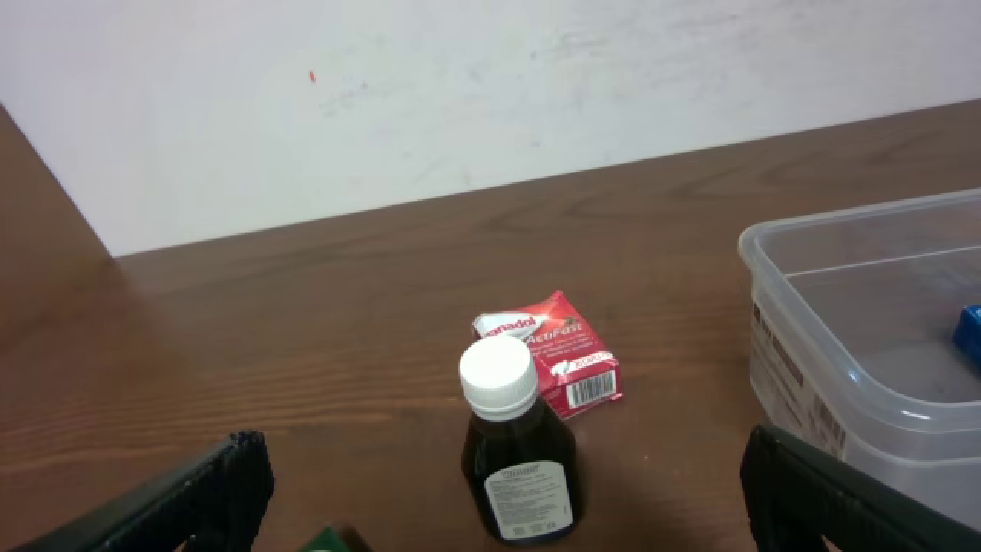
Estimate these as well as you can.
how far is the hand from the dark bottle located at (518, 450) at the finger tips
Answer in cm.
11.8 cm

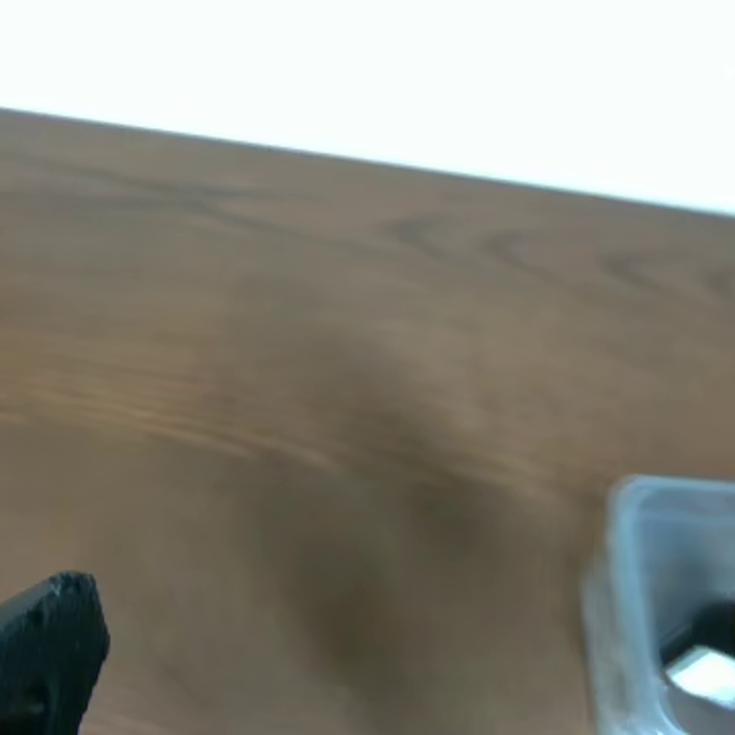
how far is the hand from the container located at (680, 509) at the finger tips
Answer in cm.
31.7 cm

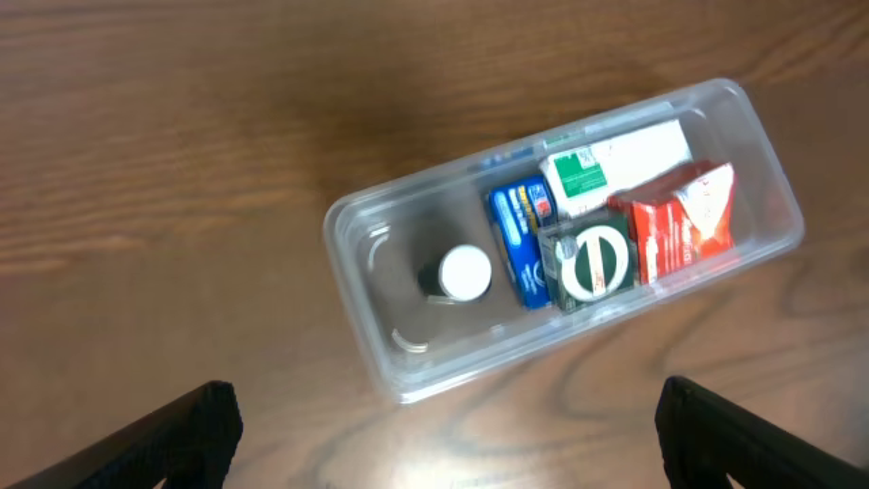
how far is the hand from the container located at (432, 344) at the finger tips
Answer in cm.
27.8 cm

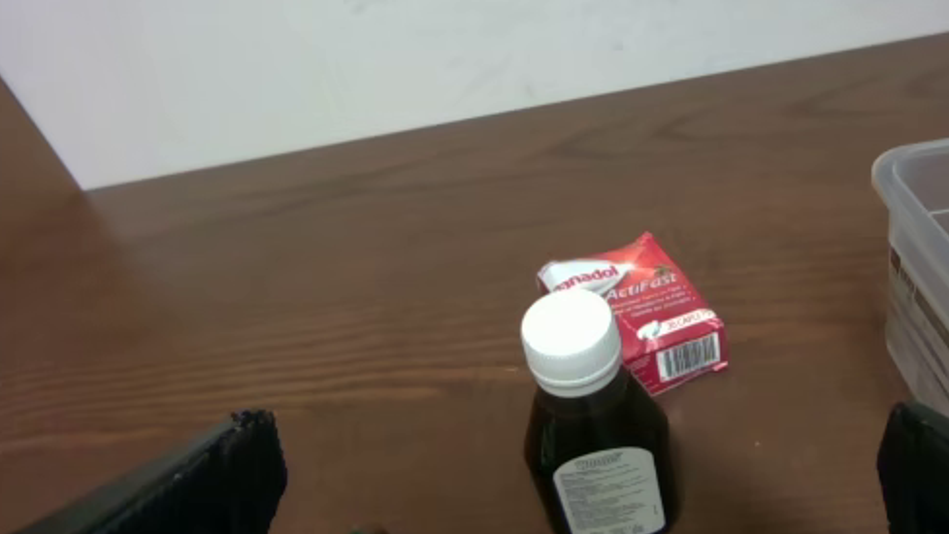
how far is the hand from the red packet located at (674, 348) at the finger tips
Answer in cm.
20.6 cm

